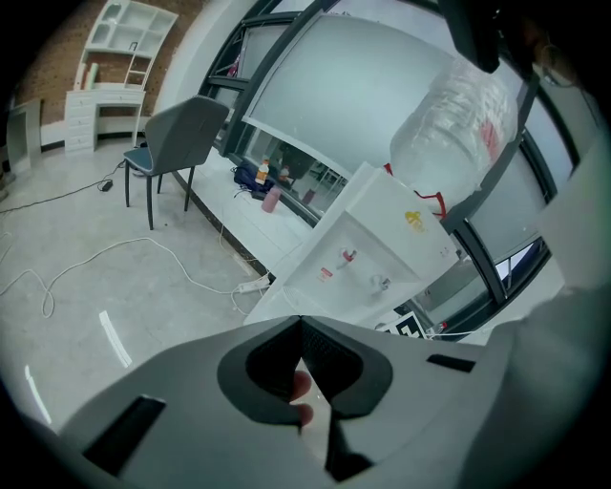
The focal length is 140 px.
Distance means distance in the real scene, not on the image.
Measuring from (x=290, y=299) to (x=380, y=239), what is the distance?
294 millimetres

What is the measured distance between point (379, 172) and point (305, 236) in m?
0.66

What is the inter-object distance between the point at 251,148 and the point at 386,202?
140.7cm

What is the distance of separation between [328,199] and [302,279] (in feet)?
2.70

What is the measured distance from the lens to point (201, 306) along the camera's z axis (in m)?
0.62

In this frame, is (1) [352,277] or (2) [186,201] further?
(2) [186,201]

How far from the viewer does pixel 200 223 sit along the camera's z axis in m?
0.99

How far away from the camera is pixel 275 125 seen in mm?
941

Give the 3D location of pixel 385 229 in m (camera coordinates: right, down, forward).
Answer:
(0.163, -0.026, 0.256)

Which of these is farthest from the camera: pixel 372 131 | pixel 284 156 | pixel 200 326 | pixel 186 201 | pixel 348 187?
pixel 284 156

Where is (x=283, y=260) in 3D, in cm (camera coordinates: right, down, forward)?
(-10.7, 10.2, 82.6)

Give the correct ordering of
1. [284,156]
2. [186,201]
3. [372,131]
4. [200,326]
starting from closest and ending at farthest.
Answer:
[200,326] < [372,131] < [186,201] < [284,156]

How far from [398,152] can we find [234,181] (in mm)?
969

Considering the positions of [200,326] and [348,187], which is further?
[200,326]

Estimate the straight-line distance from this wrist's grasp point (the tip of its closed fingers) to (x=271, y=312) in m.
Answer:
0.45

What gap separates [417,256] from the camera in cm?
25.0

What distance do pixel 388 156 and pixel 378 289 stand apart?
2.771ft

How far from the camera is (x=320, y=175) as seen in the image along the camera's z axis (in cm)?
103.7

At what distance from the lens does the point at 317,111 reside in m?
0.79

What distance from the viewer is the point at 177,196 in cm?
102.1

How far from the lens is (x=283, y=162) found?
112.4 centimetres

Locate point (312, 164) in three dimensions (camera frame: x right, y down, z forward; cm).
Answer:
(8.6, -60.3, 102.9)

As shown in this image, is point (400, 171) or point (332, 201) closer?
point (400, 171)

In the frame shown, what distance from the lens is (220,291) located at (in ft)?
2.38

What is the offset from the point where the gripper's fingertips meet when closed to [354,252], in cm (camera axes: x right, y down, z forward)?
(10.0, -3.3, 17.3)

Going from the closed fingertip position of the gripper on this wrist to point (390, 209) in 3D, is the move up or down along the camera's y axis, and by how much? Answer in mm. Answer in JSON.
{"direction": "up", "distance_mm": 115}

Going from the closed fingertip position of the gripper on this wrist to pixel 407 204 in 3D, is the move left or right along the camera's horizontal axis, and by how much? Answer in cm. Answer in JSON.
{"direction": "right", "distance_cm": 18.5}
